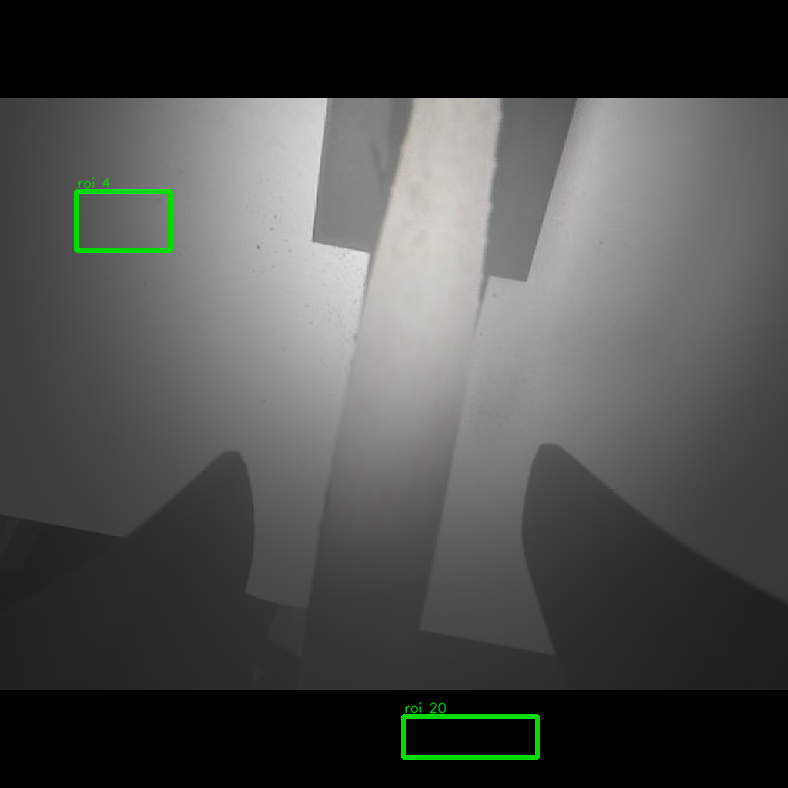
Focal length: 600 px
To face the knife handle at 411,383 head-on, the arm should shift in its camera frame up.
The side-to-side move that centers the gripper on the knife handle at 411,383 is 0.1 inches to the right.
